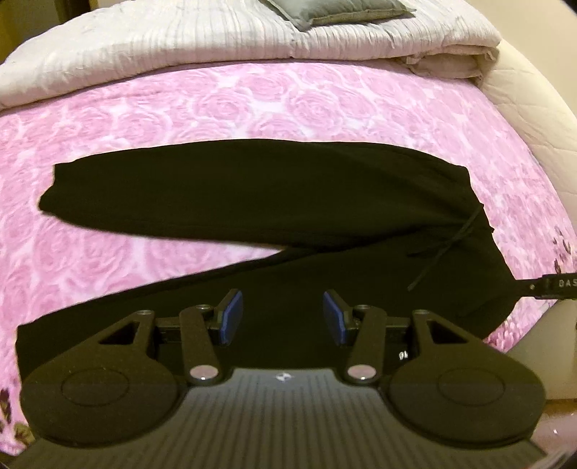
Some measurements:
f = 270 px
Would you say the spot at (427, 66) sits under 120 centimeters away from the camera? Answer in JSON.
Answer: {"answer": true}
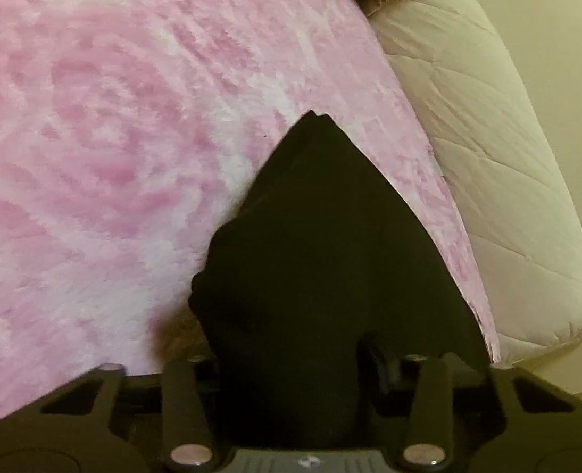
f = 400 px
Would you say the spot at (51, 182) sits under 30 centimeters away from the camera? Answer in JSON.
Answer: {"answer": true}
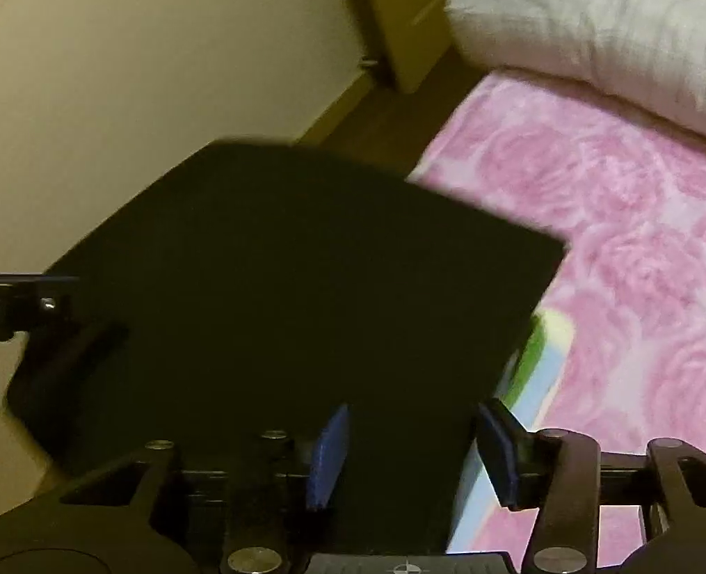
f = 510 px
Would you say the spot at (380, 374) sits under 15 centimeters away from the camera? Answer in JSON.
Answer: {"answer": false}
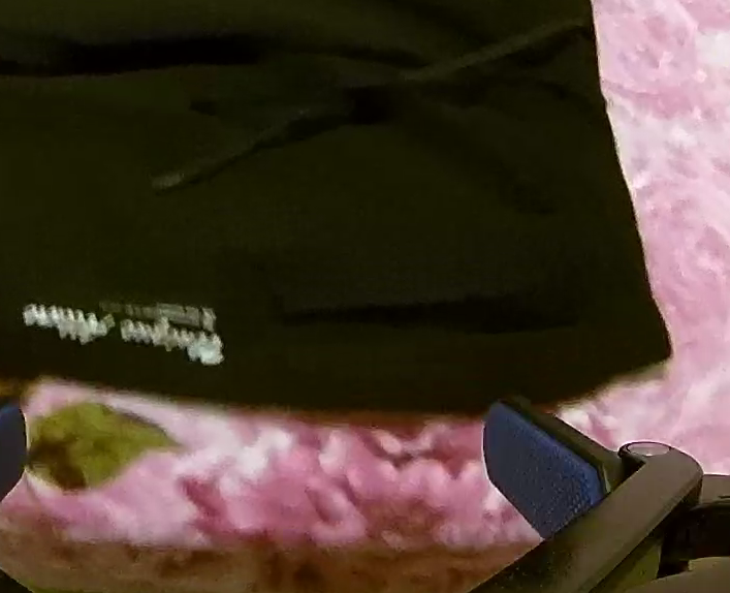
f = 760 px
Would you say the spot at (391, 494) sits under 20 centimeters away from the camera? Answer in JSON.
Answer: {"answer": false}
